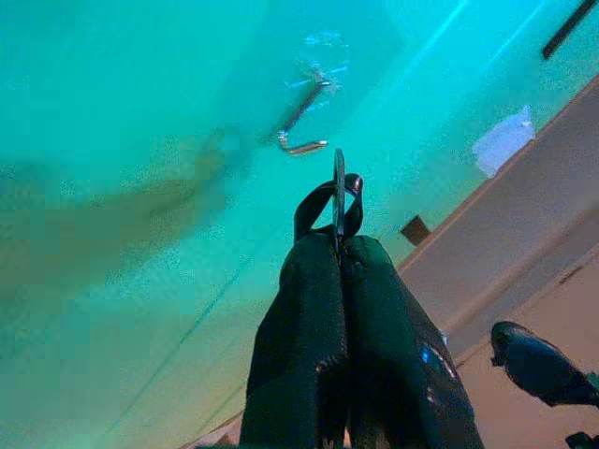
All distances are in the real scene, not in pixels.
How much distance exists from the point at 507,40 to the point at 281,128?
0.135m

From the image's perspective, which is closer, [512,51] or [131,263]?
[131,263]

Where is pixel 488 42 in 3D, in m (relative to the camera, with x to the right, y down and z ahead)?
(0.085, -0.083, 0.173)

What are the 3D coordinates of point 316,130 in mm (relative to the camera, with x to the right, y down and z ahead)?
(5, -33, 137)

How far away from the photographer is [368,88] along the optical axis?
0.137 m

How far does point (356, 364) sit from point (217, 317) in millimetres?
152

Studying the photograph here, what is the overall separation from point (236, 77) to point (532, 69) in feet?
0.694

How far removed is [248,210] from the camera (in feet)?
0.486

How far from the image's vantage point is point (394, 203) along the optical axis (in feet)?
0.826

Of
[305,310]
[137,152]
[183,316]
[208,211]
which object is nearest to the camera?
[305,310]

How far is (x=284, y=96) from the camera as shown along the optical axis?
11.6 centimetres

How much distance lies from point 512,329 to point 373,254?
170mm

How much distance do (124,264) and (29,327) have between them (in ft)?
0.110

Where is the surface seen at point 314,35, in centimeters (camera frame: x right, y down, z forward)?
(0.3, -5.3, 10.7)

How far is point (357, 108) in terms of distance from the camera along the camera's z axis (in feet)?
0.467

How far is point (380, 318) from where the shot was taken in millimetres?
64

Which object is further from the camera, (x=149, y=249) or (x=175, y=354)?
(x=175, y=354)

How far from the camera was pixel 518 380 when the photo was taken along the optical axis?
0.223 meters

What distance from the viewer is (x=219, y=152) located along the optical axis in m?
0.117

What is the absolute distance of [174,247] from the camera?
136mm

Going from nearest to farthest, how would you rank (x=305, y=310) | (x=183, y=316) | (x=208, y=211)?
(x=305, y=310), (x=208, y=211), (x=183, y=316)

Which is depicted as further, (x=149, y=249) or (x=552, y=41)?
(x=552, y=41)
